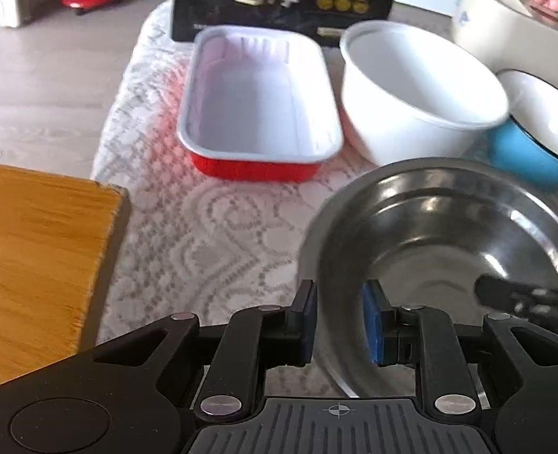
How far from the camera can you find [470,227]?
0.24 metres

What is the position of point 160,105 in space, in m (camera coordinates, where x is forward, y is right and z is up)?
(0.322, -0.105, 0.102)

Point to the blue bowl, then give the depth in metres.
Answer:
(549, 130), 0.349 metres

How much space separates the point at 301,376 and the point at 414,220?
0.381 ft

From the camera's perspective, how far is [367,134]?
0.962ft

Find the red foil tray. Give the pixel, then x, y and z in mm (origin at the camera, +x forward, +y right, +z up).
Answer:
(259, 109), at (340, -18, 103)

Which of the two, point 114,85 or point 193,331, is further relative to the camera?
point 114,85

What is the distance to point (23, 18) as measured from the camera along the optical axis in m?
1.03

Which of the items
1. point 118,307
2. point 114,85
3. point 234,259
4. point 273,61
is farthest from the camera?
point 114,85

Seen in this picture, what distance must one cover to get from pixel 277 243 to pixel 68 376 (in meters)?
0.20

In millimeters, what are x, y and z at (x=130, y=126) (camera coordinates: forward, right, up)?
(304, -124, 79)

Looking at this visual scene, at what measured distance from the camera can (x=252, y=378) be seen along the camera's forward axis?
0.07 m

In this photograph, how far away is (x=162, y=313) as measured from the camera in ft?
0.74

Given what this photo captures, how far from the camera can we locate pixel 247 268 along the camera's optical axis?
0.831ft

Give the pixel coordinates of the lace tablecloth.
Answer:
[209,236]

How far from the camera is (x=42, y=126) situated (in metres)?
0.82

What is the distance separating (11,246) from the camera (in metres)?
0.12

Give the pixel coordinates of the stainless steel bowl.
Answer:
[448, 247]

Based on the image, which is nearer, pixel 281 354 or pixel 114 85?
pixel 281 354

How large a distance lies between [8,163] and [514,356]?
0.97 meters

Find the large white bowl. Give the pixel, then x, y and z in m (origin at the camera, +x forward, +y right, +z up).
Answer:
(416, 93), at (0.366, 0.136, 0.134)

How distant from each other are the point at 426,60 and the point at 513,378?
1.135 ft
